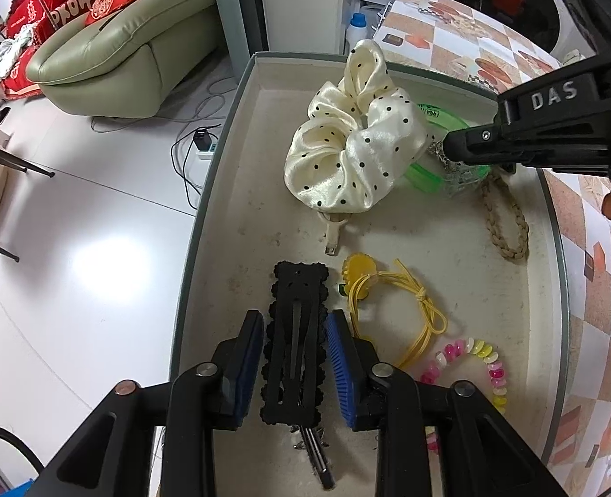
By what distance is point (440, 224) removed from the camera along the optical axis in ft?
0.493

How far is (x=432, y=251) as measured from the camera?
14.5 centimetres

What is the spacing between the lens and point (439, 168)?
6.34 inches

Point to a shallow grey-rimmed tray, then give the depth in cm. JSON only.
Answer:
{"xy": [208, 196], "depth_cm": 12.4}

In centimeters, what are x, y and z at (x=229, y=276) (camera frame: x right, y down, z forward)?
(-4.0, 1.5, 14.0)

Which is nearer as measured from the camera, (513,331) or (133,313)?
(513,331)

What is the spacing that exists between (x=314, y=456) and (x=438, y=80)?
25.2 cm

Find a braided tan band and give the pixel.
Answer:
[506,228]

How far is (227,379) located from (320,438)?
0.074 metres

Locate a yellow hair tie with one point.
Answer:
[385,300]

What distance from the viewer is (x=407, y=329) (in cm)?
13.1

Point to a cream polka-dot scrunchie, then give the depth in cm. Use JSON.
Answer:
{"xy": [351, 153], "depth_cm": 12.4}

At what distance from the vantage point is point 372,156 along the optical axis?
122 millimetres

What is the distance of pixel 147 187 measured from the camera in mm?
805

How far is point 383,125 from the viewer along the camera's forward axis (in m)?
0.117

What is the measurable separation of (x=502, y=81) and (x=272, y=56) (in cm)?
26.7

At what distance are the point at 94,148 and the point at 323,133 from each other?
1.250m

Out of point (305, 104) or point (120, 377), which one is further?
point (120, 377)

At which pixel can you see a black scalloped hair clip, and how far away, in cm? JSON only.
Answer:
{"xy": [295, 345], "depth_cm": 11.9}

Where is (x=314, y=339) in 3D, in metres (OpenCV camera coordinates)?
(0.004, 0.041, 0.120)

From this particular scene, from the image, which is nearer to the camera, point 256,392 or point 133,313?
point 256,392

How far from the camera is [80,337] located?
0.652 metres
